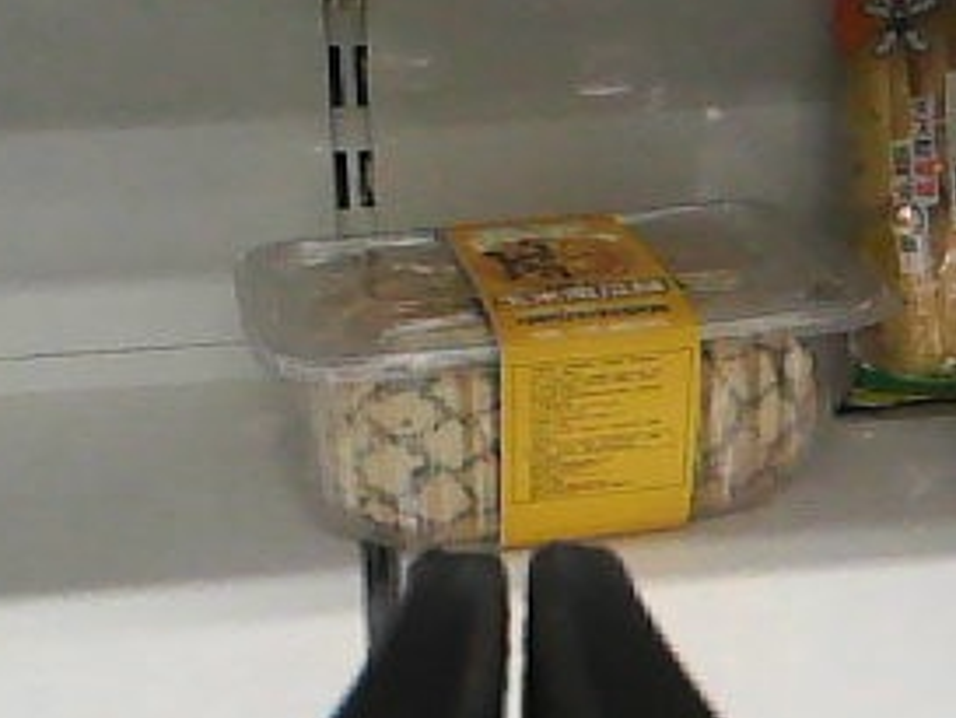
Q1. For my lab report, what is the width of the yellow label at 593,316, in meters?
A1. Maybe 0.071m.

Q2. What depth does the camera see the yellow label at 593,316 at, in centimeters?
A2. The camera is 61.7cm from the yellow label at 593,316.

